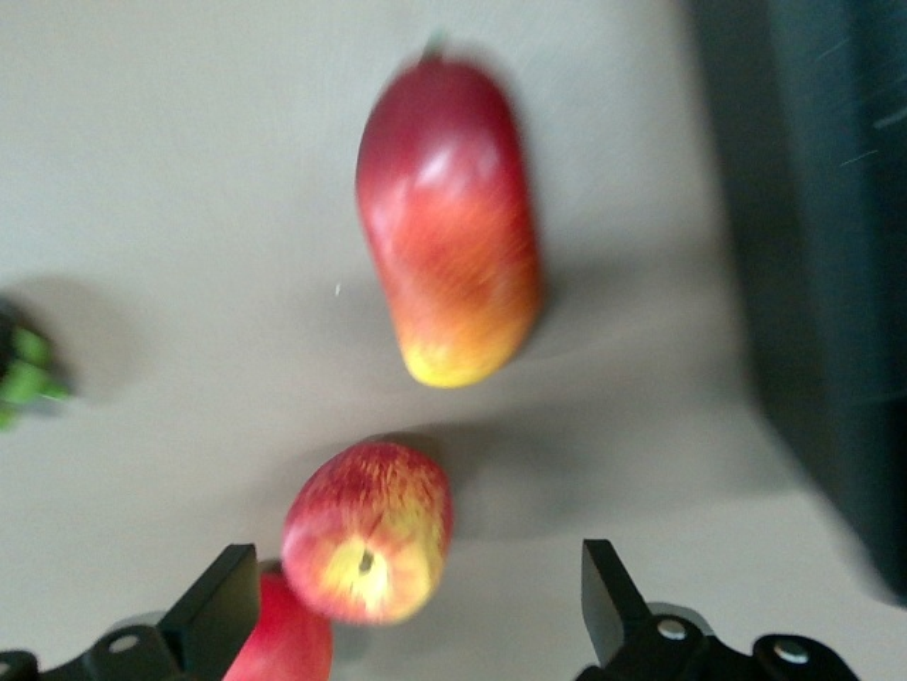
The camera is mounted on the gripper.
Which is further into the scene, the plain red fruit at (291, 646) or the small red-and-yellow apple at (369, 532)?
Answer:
the plain red fruit
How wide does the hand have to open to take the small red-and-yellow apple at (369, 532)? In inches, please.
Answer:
2.7 inches
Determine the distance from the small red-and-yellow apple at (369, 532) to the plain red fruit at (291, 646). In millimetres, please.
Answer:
91 millimetres
